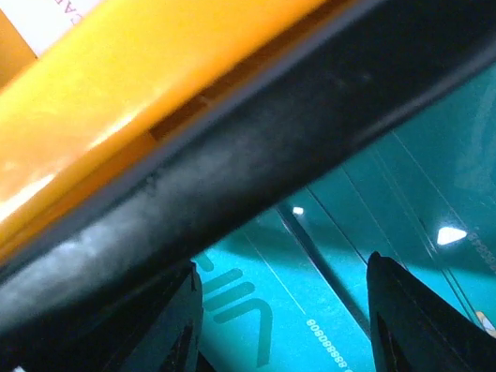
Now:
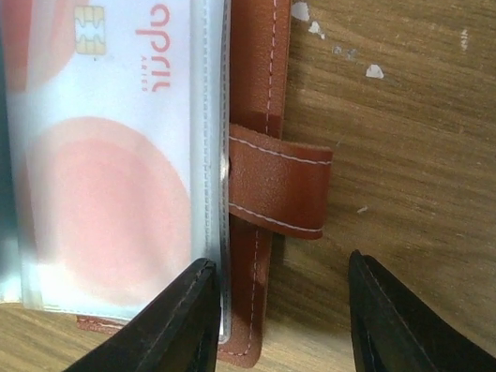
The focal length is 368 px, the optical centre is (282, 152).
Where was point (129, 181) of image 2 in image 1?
out of view
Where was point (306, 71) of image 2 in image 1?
out of view
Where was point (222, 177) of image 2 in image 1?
out of view
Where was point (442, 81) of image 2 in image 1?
out of view
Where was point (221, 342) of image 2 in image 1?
out of view
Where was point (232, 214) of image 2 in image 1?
out of view
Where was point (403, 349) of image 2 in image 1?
on the gripper
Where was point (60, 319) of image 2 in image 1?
out of view
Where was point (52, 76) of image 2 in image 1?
out of view
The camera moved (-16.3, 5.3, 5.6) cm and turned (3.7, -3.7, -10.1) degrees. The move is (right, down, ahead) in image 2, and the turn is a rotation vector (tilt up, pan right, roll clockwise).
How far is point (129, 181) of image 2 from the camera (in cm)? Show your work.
Same point in image 1: out of view, so can't triangulate
Depth ≈ 9.4 cm
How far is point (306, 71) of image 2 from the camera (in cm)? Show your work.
Same point in image 1: out of view, so can't triangulate
Depth ≈ 9.1 cm
